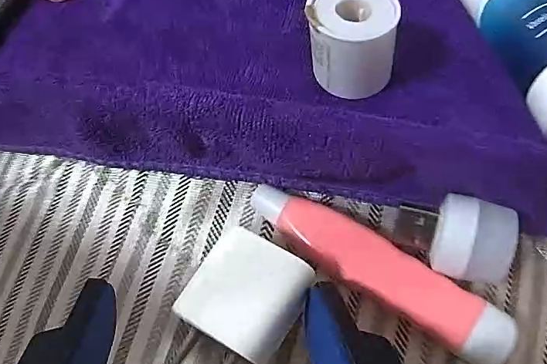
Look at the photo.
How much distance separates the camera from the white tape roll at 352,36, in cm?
13.3
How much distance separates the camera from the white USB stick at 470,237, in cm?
10.8
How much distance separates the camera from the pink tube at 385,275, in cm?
11.8
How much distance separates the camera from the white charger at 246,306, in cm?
11.2
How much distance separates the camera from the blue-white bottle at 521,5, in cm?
12.3
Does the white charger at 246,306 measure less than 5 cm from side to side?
Yep
